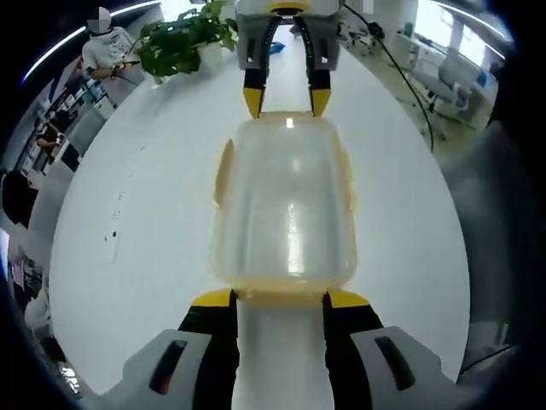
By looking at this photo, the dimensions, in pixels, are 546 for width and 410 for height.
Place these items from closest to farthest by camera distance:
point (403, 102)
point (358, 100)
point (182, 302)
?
point (182, 302)
point (358, 100)
point (403, 102)

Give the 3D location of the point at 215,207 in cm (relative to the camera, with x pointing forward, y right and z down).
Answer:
(21.8, -7.9, 0.3)

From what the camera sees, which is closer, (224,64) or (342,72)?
(342,72)

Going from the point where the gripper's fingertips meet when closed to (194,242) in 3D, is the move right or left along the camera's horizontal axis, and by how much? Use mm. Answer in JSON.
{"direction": "left", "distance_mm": 103}

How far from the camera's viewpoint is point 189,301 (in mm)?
175

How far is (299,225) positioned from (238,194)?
0.08m

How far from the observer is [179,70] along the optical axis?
1.284 ft

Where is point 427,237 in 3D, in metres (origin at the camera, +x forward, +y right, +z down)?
(0.178, 0.199, 0.045)

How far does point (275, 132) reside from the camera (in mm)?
239

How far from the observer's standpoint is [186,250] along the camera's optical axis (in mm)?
204

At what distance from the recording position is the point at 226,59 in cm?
53.3

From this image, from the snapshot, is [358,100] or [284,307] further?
[358,100]

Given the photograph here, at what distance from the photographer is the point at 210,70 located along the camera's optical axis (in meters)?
0.43

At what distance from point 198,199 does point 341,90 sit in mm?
373

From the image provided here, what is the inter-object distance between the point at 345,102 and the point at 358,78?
0.542 feet

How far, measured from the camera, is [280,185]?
211 mm

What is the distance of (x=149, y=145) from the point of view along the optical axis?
318 mm

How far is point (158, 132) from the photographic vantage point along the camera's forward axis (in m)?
0.34

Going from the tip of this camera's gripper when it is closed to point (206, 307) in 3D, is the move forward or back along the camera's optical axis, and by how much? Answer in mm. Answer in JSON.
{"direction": "back", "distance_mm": 44}

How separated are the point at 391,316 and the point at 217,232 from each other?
22.4 cm

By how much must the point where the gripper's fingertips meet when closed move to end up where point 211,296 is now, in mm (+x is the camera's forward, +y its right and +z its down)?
(-32, -38, 4)

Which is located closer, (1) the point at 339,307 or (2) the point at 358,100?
(1) the point at 339,307

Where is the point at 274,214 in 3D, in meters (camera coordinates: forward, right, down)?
(0.196, -0.005, 0.011)

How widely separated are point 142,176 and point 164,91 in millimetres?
446

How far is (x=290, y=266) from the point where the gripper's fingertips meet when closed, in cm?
4.9

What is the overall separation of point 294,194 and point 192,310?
0.522 feet

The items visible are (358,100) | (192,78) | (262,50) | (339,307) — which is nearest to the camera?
(339,307)
